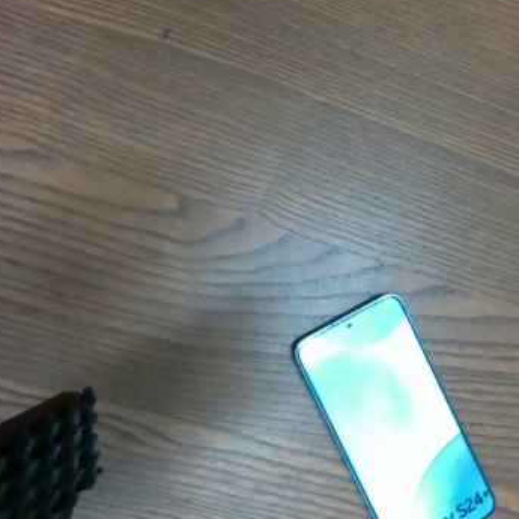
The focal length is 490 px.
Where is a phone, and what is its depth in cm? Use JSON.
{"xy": [361, 355], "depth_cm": 29.8}
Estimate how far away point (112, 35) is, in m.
0.288
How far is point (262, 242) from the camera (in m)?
0.299
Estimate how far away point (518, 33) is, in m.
0.360
